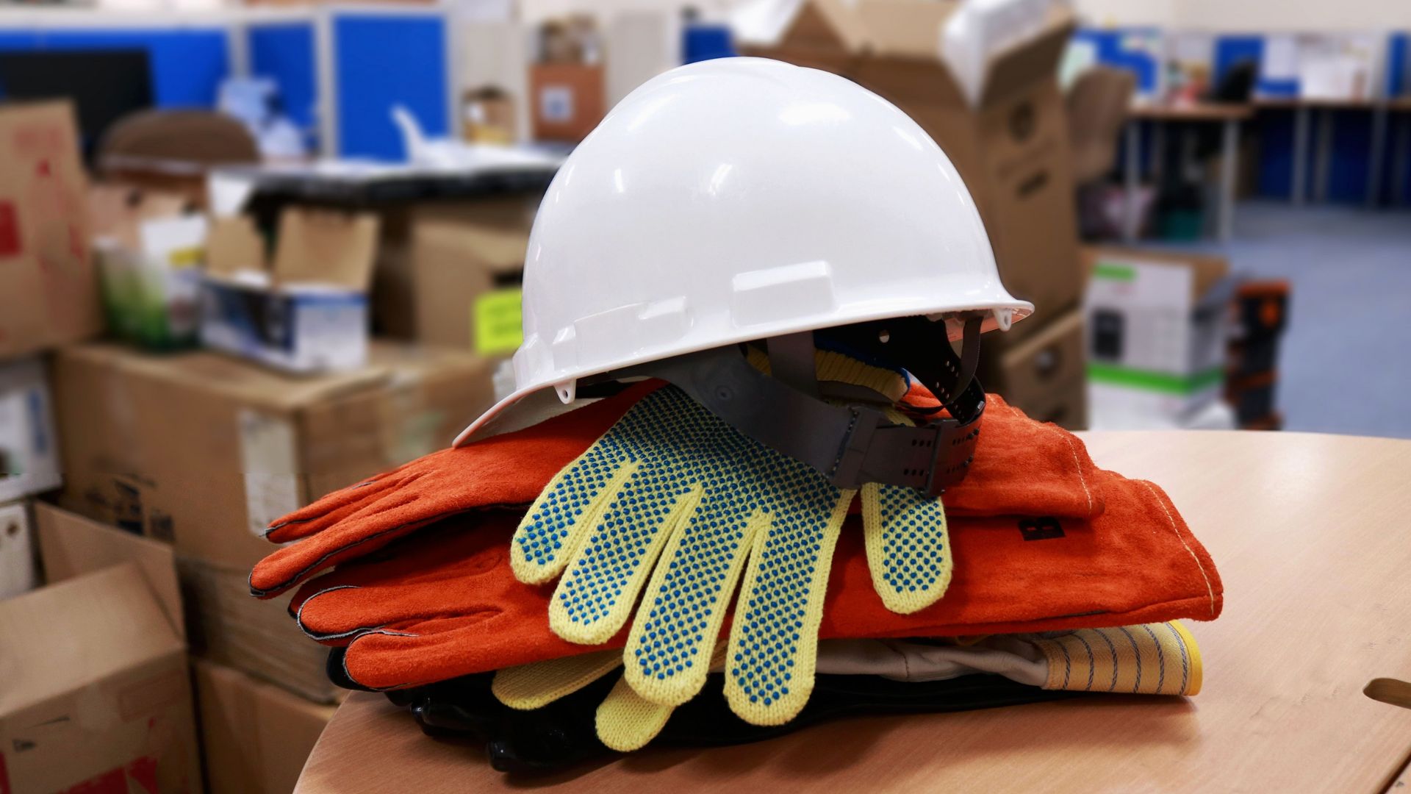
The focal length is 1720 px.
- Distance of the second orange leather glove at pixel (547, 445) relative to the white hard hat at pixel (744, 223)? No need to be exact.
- That's roughly 0.13 m.
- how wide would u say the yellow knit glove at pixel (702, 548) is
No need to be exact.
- About 0.11 m, judging by the image.
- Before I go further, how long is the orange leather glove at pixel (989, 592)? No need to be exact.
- It's 0.36 m long.
